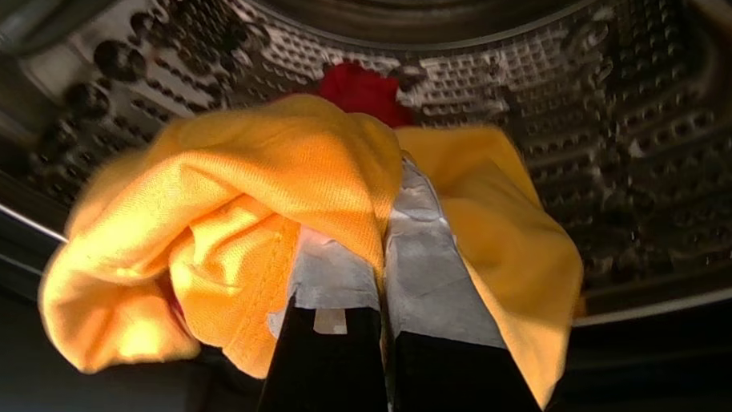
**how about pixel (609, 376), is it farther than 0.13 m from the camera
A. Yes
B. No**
A. Yes

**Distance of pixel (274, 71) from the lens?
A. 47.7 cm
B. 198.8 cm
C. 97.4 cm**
A. 47.7 cm

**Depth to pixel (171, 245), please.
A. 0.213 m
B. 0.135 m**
B. 0.135 m

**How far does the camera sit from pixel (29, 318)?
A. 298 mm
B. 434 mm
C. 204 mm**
C. 204 mm

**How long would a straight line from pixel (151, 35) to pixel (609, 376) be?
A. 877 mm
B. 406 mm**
B. 406 mm

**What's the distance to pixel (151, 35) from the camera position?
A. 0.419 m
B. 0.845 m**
A. 0.419 m

